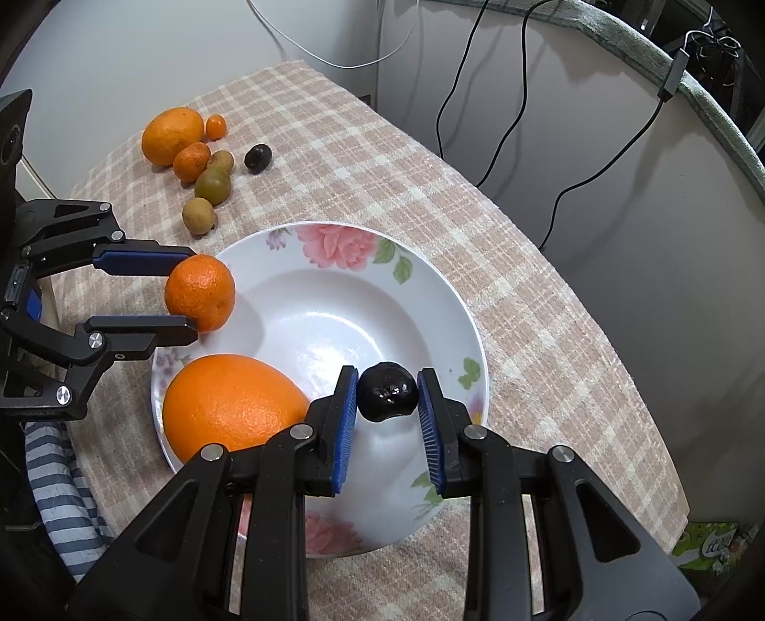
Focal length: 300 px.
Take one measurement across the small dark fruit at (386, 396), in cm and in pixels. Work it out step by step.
Physical size ≈ 2.3 cm
Endpoints: (379, 363), (392, 417)
Size in pixels = √((392 - 379)² + (417 - 363)²) = 56 px
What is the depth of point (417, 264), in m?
0.160
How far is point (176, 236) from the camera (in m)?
0.196
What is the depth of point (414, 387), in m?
0.114
